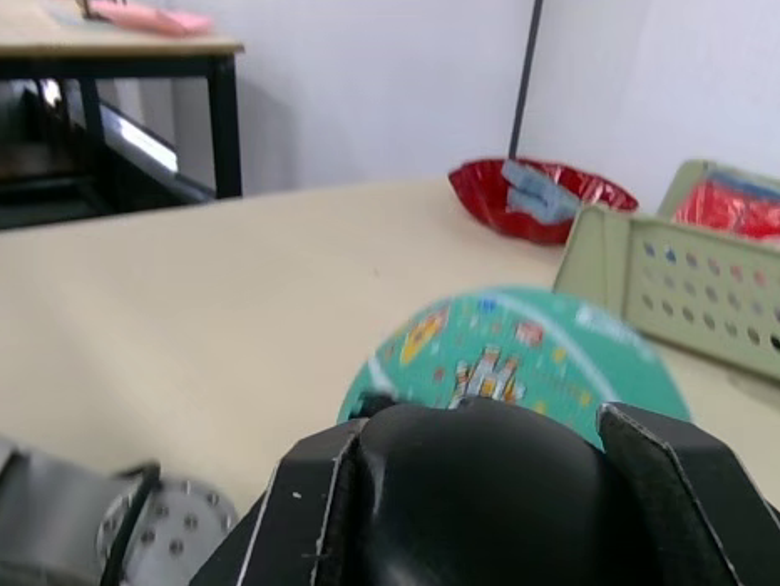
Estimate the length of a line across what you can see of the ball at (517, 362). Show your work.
Physical size: about 13.0 cm
Opposite edges: (379, 348), (672, 378)
Size in the image = sqrt((672 - 379)^2 + (378 - 348)^2) = 295 px
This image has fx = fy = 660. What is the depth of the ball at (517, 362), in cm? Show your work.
Depth = focal length * physical size / size in the image = 660 * 13.0 / 295 = 29.1 cm
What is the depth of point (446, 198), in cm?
86.6
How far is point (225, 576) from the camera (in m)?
0.061
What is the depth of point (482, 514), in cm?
7.0
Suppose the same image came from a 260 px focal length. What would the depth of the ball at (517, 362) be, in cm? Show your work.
Depth = focal length * physical size / size in the image = 260 * 13.0 / 295 = 11.5 cm
